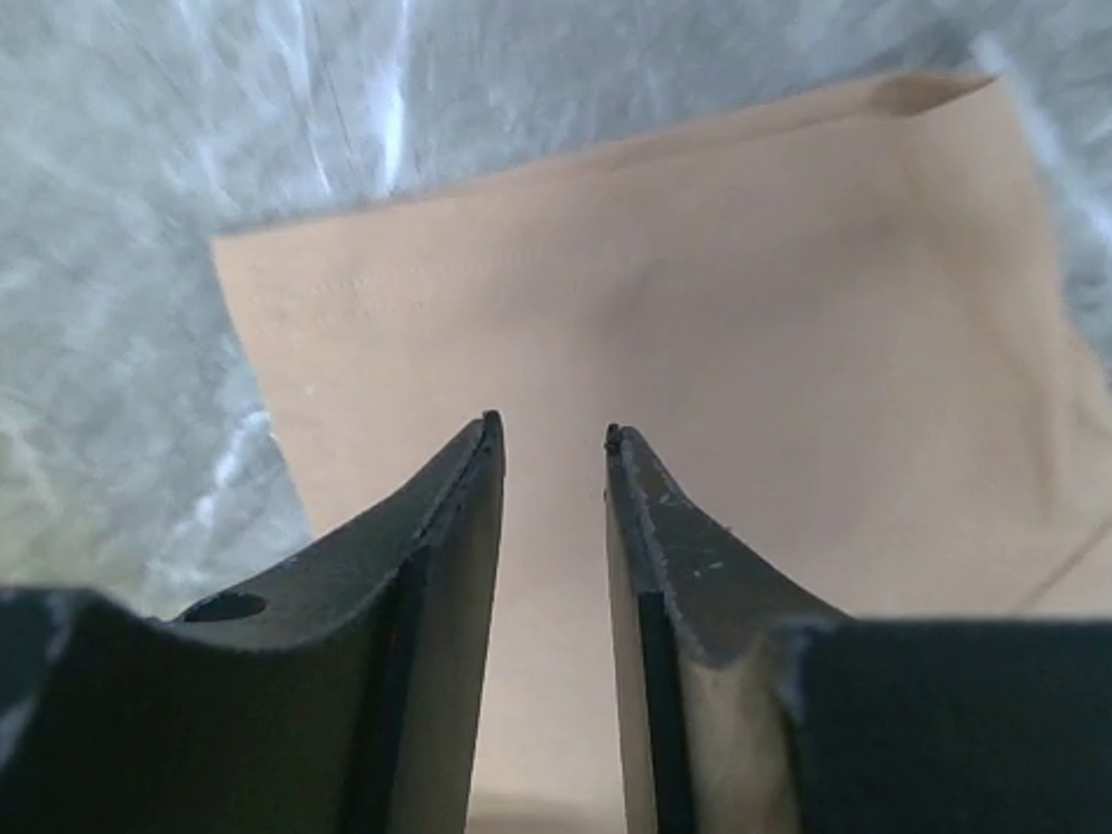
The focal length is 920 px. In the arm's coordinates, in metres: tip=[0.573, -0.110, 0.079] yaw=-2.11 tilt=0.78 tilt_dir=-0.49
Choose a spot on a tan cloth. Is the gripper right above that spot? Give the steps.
Tan cloth: at (803, 287)
Going straight down, the gripper lands at: (576, 386)
Offset right in the picture: about 0.049 m
Offset up in the picture: about 0.023 m
Picture right, in the arm's axes = (cos(yaw), sin(yaw)) = (cos(-2.11), sin(-2.11)) = (-0.513, -0.858)
Picture up, in the arm's axes = (-sin(yaw), cos(yaw)) = (0.858, -0.513)
Move = offset right * picture right + offset up * picture up = 0.049 * (-0.513, -0.858) + 0.023 * (0.858, -0.513) = (-0.005, -0.054) m
New position = tip + move = (0.573, -0.110) + (-0.005, -0.054) = (0.568, -0.164) m
Length of the move = sqrt((-0.005)^2 + (-0.054)^2) = 0.054 m
Lined up (within 0.02 m)? 0.054 >= 0.02, so no
